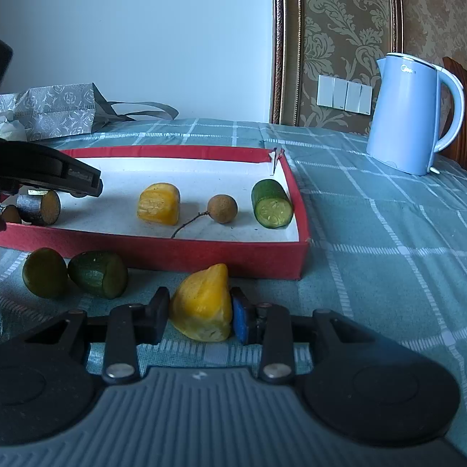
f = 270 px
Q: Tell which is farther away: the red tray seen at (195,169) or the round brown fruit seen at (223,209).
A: The red tray
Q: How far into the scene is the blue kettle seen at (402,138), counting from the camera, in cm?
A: Approx. 37.7 centimetres
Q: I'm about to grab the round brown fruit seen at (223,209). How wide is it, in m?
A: Approx. 0.027 metres
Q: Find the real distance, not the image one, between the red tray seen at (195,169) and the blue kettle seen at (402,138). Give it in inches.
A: Approx. 16.0 inches
